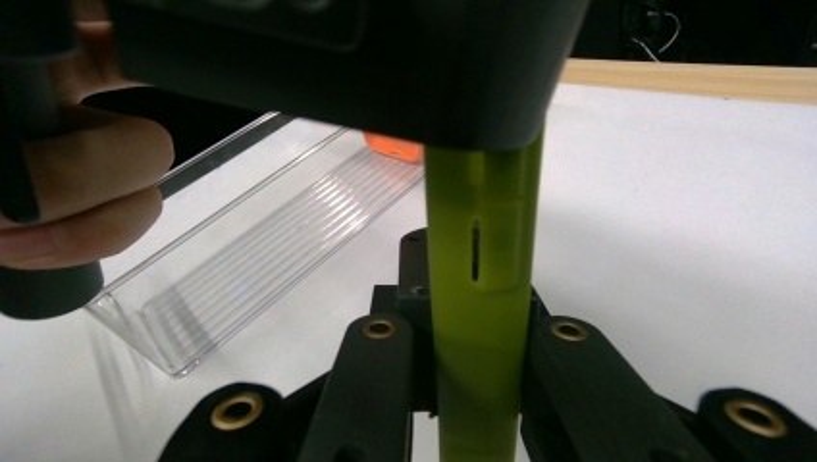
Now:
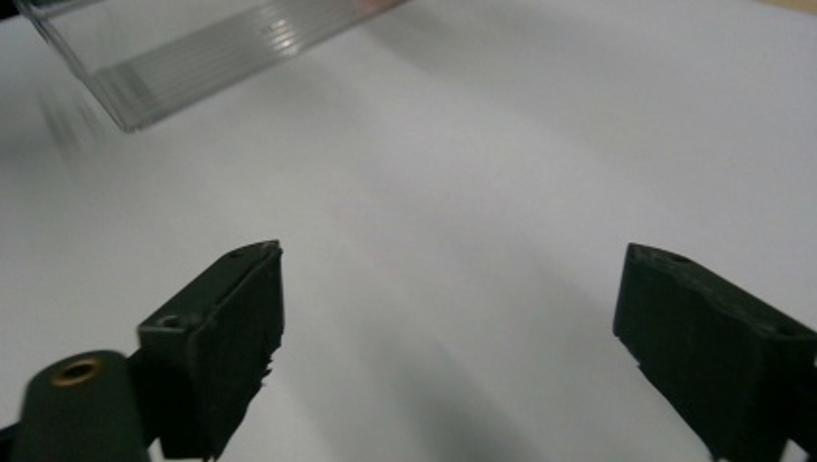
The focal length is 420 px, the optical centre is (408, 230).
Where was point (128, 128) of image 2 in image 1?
[175, 372]
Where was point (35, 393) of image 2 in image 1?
on the gripper
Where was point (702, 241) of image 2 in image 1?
out of view
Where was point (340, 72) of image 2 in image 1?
[381, 269]
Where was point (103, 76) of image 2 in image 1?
[152, 305]
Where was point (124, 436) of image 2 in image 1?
on the gripper
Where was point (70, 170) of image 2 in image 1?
[118, 436]
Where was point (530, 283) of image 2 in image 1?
out of view
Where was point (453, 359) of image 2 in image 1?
out of view
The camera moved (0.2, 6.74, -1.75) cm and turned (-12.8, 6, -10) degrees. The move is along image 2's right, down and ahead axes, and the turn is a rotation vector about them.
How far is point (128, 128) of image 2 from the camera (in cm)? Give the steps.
Match in image 1: (175, 372)
Lens distortion: small
With the camera's turn undone = (175, 372) rotated by (12.8, -6, 10) degrees = (111, 233)
Shift in y = 233 − 128 = 105 px
Pixels from centre = 233 − 230 = 3 px
Depth = (focal length × move down − pixels from centre × move ahead) ÷ shift = (420 × 6.74 − 3 × (-1.75)) ÷ 105 = (2830.8 − (-5.25)) ÷ 105 = 2836.05 ÷ 105 = 27.0 cm
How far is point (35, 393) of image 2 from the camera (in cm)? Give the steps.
Match in image 1: it moves with the camera, so can't triangulate
Depth ≈ 5.4 cm
